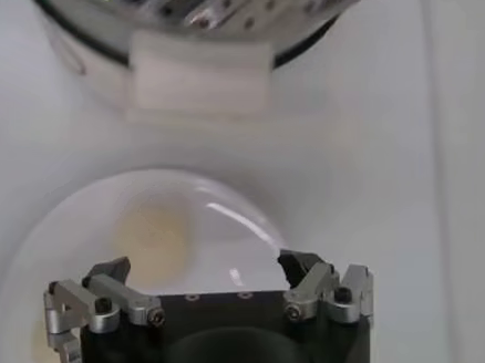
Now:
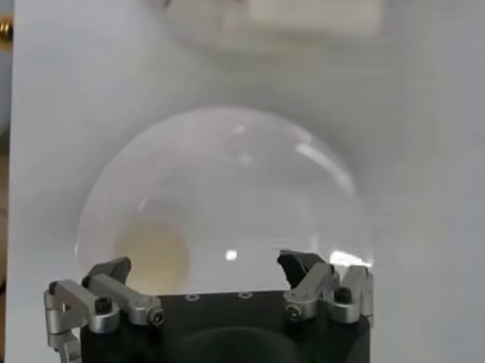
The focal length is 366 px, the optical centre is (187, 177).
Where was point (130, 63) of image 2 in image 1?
[50, 129]
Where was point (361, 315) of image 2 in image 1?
on the gripper
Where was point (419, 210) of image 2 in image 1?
[346, 259]
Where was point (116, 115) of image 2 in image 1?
[36, 182]
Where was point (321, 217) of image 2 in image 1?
[250, 274]
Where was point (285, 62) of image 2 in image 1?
[206, 122]
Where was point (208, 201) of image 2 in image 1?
[134, 266]
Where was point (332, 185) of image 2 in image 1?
[259, 241]
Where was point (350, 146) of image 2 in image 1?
[275, 201]
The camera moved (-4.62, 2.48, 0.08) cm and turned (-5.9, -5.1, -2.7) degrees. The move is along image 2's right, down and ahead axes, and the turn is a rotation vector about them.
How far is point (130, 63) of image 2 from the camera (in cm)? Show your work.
Match in image 1: (50, 129)
Lens distortion: small
Corrected for the turn = (50, 129) rotated by (5.9, 5.1, 2.7) degrees = (87, 86)
Disparity in x = 87 − 130 = -43 px
Pixels from centre = 87 − 187 = -100 px
Depth = (focal length × move right − pixels from centre × move ahead) ÷ disparity = (366 × (-4.62) − (-100) × 0.08) ÷ (-43) = (-1690.92 − (-8)) ÷ (-43) = -1682.92 ÷ (-43) = 39.1 cm
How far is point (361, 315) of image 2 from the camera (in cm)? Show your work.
Match in image 1: it moves with the camera, so can't triangulate
Estimated depth ≈ 15.2 cm
